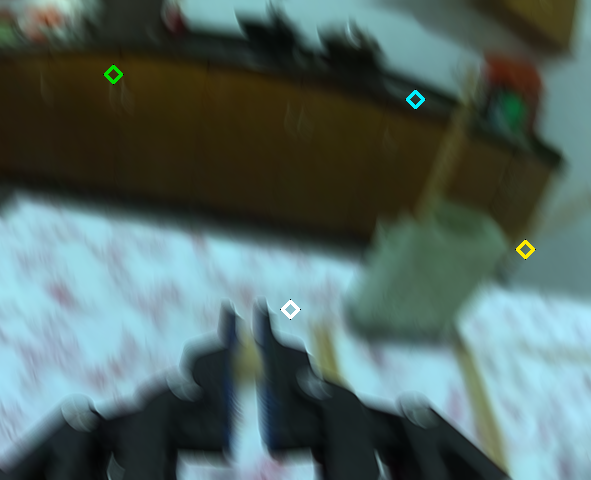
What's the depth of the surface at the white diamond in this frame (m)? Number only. 0.35
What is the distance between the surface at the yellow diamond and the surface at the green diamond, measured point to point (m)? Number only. 2.35
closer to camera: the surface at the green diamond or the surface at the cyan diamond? surface at the green diamond
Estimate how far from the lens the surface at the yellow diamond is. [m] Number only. 1.73
